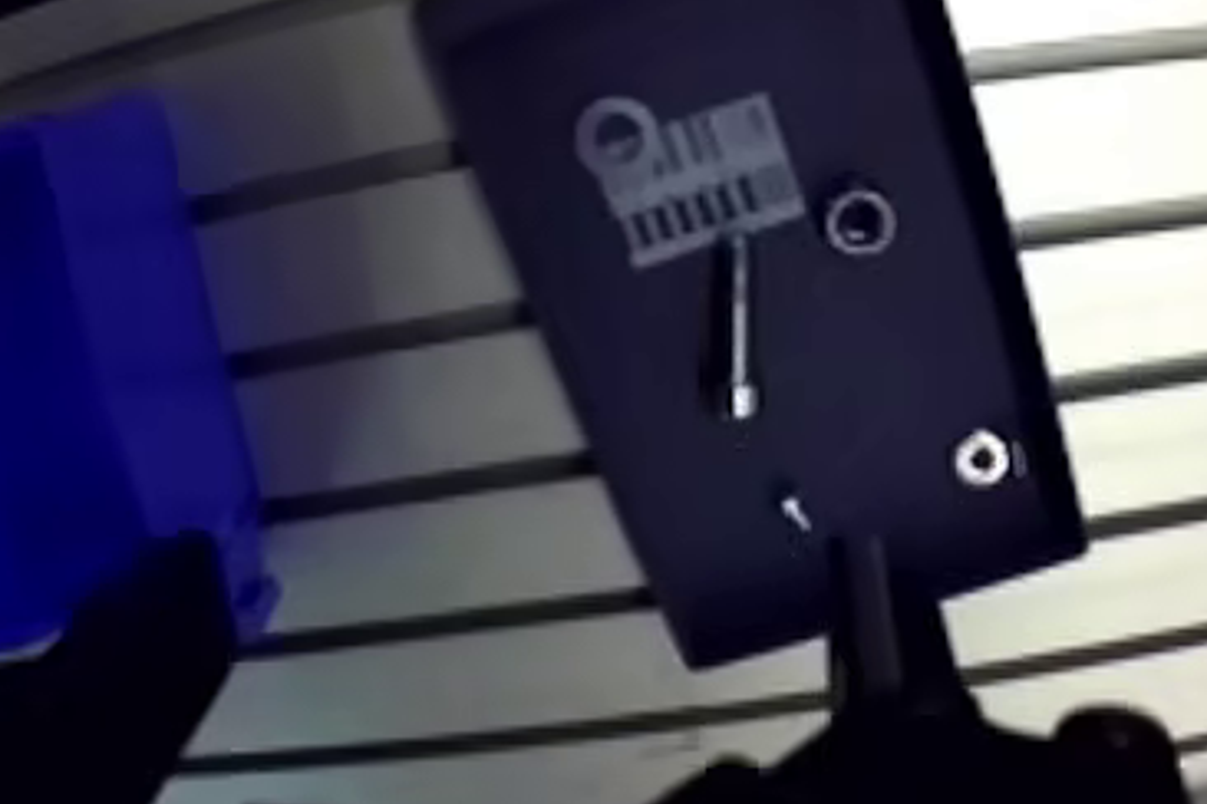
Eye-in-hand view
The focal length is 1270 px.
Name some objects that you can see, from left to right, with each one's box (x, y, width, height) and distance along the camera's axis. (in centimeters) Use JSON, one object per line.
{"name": "metal bolt", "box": [722, 234, 36, 188], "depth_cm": 35.0}
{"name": "small metal screw", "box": [821, 185, 76, 72], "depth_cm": 34.0}
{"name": "small metal screw", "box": [953, 428, 59, 60], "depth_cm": 37.5}

